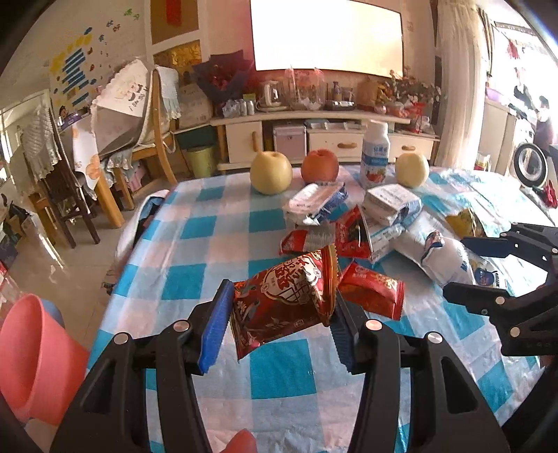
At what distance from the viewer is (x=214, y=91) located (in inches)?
45.27

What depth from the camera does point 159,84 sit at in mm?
861

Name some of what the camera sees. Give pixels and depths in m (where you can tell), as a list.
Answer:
- cream cabinet [314,133]: 1.312 m
- white plastic bottle [375,153]: 0.354 m
- bright screen [326,35]
- glossy tiled floor [52,258]
- blue-and-white checked worktop [195,251]: 0.287 m

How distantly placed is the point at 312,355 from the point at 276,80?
60.92 inches

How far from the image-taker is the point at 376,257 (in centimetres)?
24.4

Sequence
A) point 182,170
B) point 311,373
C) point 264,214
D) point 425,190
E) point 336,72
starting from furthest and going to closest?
point 182,170 > point 336,72 > point 425,190 > point 264,214 > point 311,373

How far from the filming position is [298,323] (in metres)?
0.101

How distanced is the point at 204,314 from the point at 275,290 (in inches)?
1.51

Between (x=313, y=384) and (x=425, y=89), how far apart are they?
205.2 cm

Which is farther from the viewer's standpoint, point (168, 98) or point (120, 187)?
point (120, 187)

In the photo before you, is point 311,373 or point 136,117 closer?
point 311,373

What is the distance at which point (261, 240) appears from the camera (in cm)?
29.9

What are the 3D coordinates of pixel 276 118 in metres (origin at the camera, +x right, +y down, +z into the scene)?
(-0.024, -0.727, 1.262)

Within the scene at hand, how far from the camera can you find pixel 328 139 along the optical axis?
1342mm

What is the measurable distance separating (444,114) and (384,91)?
1.891 ft

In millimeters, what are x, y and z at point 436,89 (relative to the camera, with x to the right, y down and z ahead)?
(1261, -1140, 1092)

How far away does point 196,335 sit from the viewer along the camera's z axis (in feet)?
0.235

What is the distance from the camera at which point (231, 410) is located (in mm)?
130
